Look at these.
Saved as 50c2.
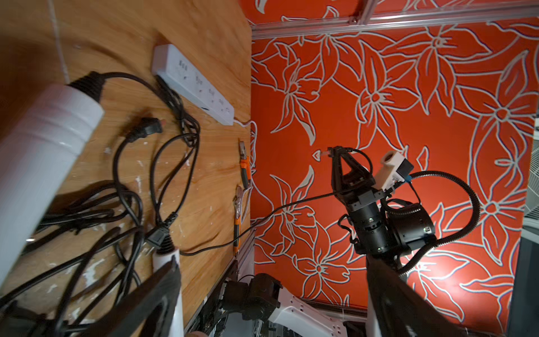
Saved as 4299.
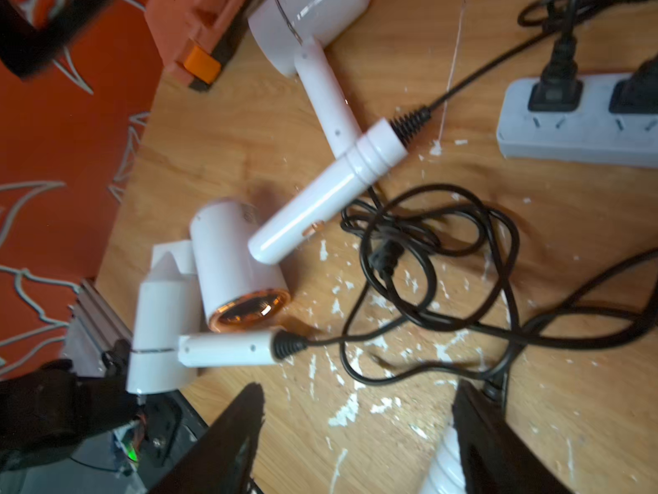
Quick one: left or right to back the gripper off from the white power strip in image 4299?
left

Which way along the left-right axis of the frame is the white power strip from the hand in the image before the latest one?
left

